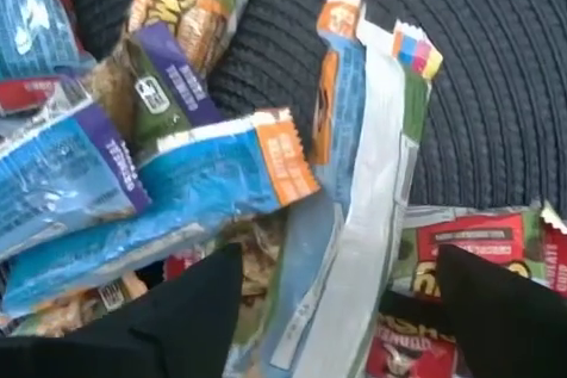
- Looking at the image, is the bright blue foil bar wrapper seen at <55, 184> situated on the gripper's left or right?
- Left
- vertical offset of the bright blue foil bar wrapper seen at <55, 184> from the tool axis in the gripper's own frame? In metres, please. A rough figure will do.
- Up by 0.02 meters
